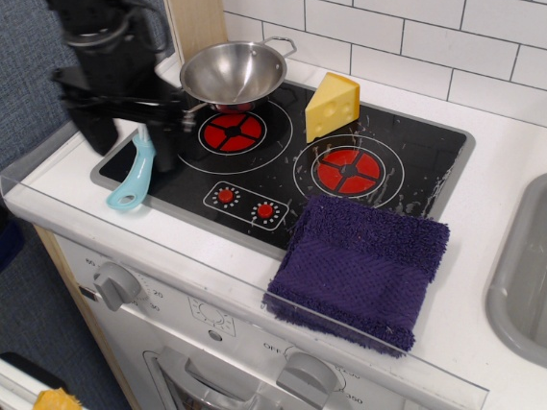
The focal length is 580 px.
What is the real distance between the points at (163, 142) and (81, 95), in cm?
7.0
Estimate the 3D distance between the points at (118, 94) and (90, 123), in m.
0.05
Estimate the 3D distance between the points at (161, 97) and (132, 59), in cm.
3.2
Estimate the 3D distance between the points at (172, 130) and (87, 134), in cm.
7.0
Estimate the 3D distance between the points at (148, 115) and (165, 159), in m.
0.03
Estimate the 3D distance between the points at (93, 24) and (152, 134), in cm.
8.2
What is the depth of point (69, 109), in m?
0.41
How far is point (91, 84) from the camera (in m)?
0.38
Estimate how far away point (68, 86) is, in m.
0.41
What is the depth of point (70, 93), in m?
0.41
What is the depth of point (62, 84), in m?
0.40
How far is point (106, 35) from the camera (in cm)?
35.2
